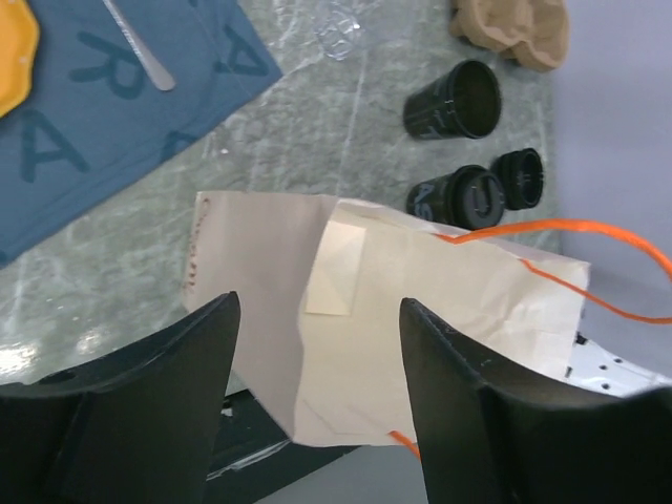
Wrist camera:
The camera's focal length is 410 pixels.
Someone sees this photo directly on a screen. Which half, left or right, should they look at to find the part of the orange dotted plate at (19,30)?
=> left
Which word, right or left, makes 'the dark cup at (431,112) is not to the ___ of the gripper' true from the camera's view?
=> left
